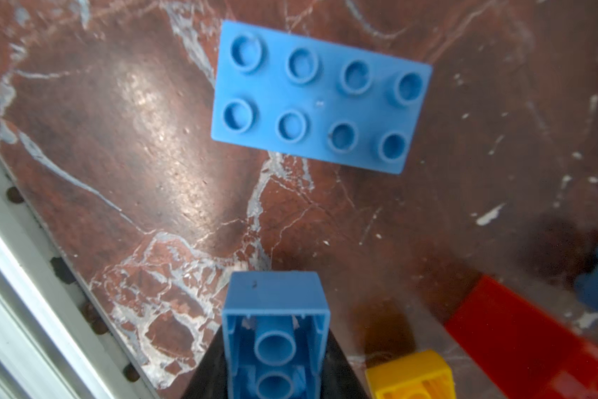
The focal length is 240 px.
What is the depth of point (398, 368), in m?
0.105
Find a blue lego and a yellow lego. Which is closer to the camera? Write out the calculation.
Blue lego: at (309, 98), depth ≈ 7.3 cm
Yellow lego: at (412, 382), depth ≈ 9.9 cm
Compare the depths: 7.3 < 9.9
Closer: blue lego
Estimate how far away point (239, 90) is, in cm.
7.2
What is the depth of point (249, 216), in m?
0.102
